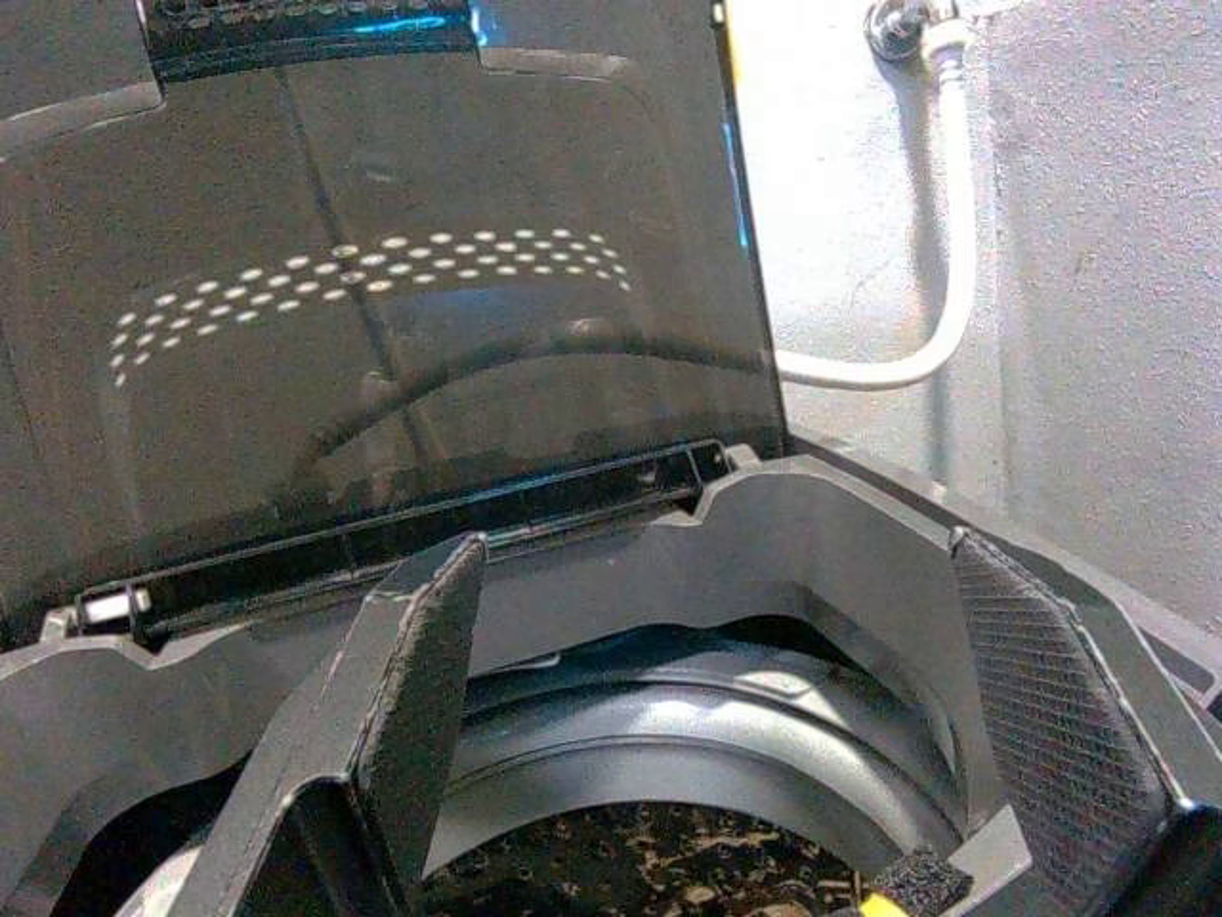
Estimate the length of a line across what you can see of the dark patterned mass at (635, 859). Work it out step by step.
True span ~ 24.7 cm
Opposite edges: (457, 859), (839, 859)
Span in the image = 839 - 457 = 382 px
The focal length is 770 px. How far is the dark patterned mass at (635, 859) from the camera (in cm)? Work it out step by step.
Depth = focal length * true span / span in the image = 770 * 24.7 / 382 = 49.8 cm
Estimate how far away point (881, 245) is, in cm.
67.9
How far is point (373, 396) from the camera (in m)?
0.416
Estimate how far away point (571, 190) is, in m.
0.415
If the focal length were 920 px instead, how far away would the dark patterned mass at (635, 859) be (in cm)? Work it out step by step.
Depth = focal length * true span / span in the image = 920 * 24.7 / 382 = 59.5 cm
